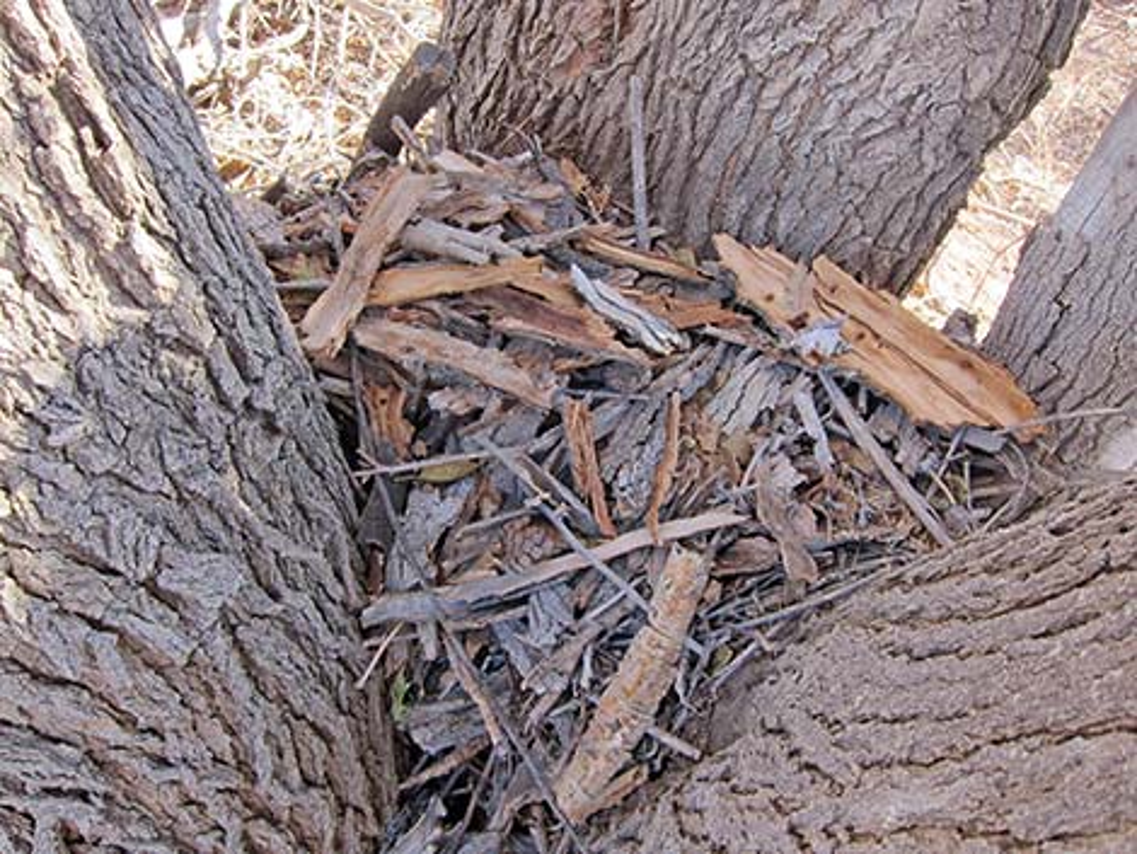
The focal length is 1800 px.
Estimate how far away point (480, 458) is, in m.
1.10
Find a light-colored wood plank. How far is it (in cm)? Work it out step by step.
Position in the image: (364, 262)
Endpoints: (313, 354), (412, 172)
Size in pixels = sqrt((412 - 313)^2 + (354 - 172)^2) = 207 px
Physical size: about 12.8 cm
Depth = focal length * physical size / size in pixels = 1800 * 12.8 / 207 = 111.3 cm
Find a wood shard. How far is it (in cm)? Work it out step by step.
Position in the image: (881, 342)
Endpoints: (714, 243), (1036, 431)
Size in pixels = sqrt((1036 - 714)^2 + (431 - 243)^2) = 373 px
Physical size: about 23.6 cm
Depth = focal length * physical size / size in pixels = 1800 * 23.6 / 373 = 113.9 cm
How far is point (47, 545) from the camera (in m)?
0.89
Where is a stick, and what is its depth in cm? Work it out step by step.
Position in the image: (635, 688)
Endpoints: (572, 818), (700, 555)
Size in pixels = sqrt((700 - 572)^2 + (818 - 555)^2) = 292 px
Physical size: about 17.0 cm
Depth = focal length * physical size / size in pixels = 1800 * 17.0 / 292 = 104.8 cm
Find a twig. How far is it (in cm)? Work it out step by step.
Position in the image: (531, 579)
Endpoints: (366, 622), (743, 516)
Size in pixels = sqrt((743 - 366)^2 + (622 - 516)^2) = 392 px
Physical size: about 23.4 cm
Depth = focal length * physical size / size in pixels = 1800 * 23.4 / 392 = 107.4 cm
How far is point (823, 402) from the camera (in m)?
1.12
